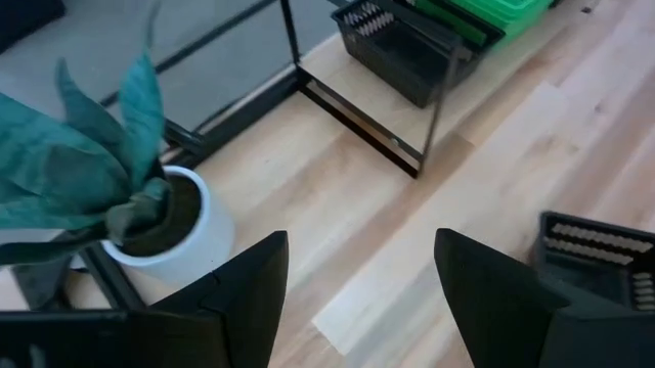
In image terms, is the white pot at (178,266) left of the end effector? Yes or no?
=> yes
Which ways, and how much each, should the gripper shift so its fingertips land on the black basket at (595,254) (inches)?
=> right: 9.4, then down: 4.3, then forward: 6.9
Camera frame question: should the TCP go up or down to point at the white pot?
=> down
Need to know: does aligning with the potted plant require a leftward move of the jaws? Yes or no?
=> yes
